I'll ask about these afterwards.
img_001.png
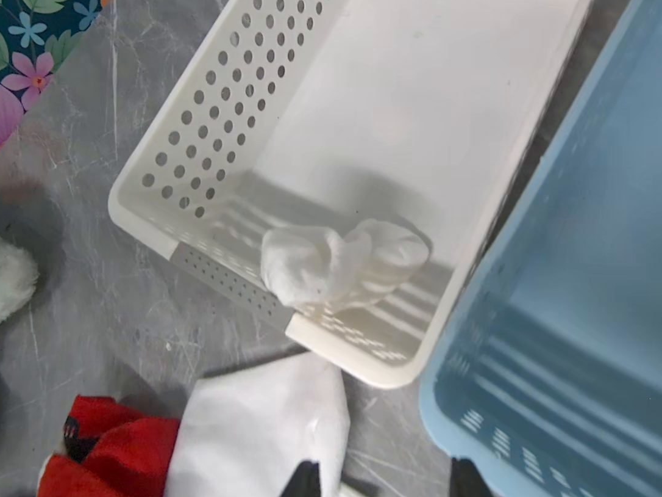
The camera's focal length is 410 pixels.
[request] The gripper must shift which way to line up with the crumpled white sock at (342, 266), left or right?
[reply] From what I can see, left.
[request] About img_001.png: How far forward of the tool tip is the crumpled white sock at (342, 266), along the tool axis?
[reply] I'd say 11.2 cm.
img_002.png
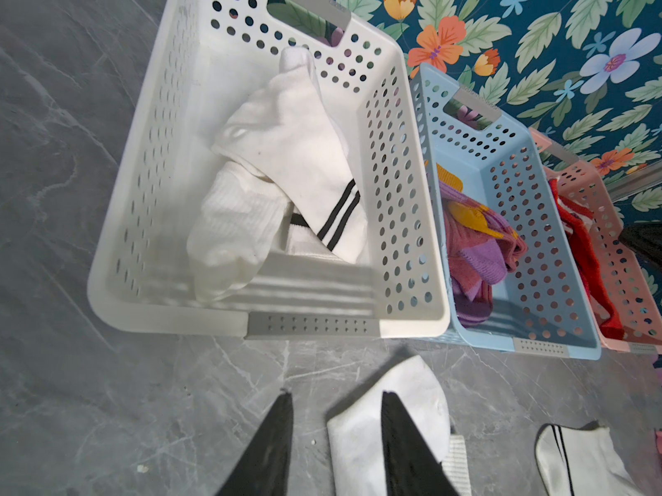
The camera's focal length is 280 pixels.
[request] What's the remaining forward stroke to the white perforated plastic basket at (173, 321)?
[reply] The white perforated plastic basket at (173, 321): 3.4 cm.
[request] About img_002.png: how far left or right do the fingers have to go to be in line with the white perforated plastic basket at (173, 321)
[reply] Probably 7.5 cm to the left.
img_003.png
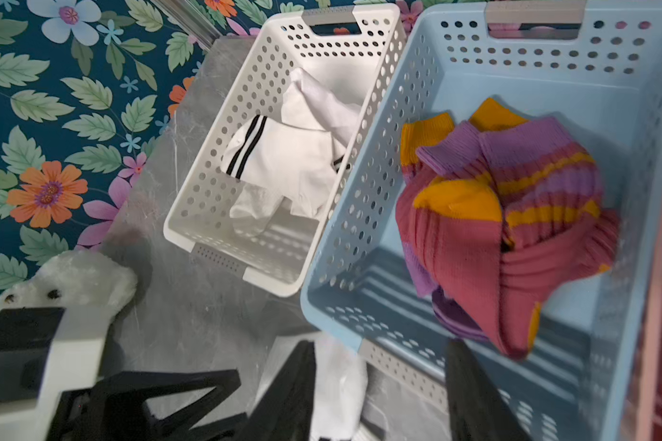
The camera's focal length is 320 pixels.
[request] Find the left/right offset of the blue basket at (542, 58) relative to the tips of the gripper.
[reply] Best guess: 16.4 cm to the right.
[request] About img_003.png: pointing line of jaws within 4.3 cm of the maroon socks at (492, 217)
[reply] nope
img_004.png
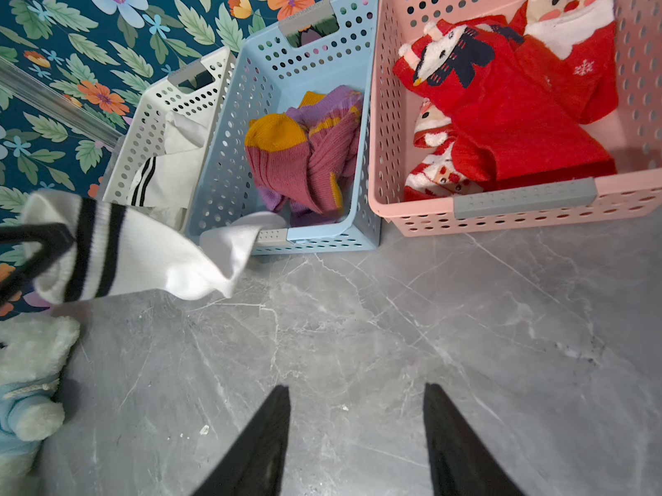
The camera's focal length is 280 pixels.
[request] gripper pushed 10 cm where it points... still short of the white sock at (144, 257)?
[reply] yep
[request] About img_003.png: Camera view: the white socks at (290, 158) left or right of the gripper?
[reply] Left, judging by the image.
